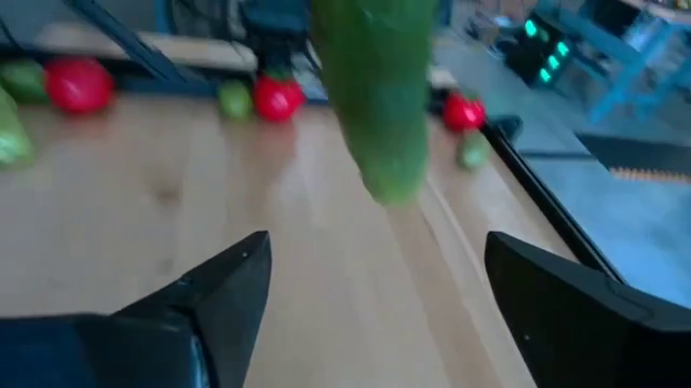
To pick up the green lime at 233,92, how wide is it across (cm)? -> Just about 4.2 centimetres.
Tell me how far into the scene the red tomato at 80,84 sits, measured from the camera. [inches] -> The red tomato at 80,84 sits about 16.4 inches away.
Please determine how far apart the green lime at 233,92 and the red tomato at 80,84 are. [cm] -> Somewhere around 17.8 centimetres.
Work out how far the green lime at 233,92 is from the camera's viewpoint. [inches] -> It's 19.2 inches away.
